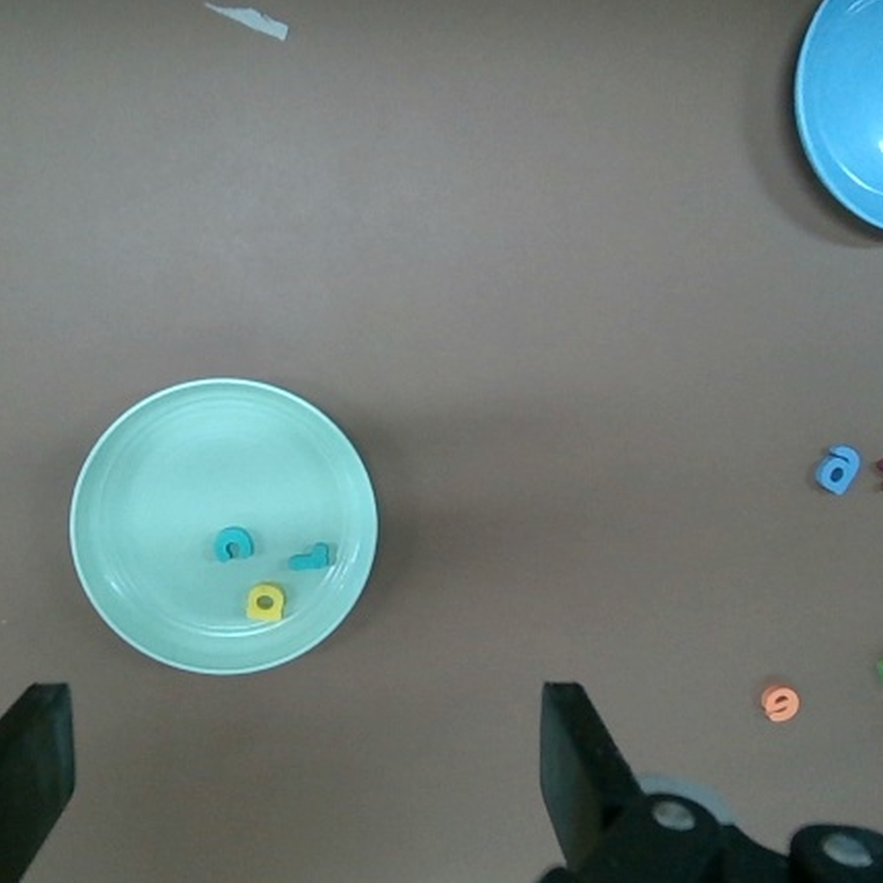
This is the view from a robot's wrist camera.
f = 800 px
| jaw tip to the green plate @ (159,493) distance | 38.9 centimetres |
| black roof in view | no |
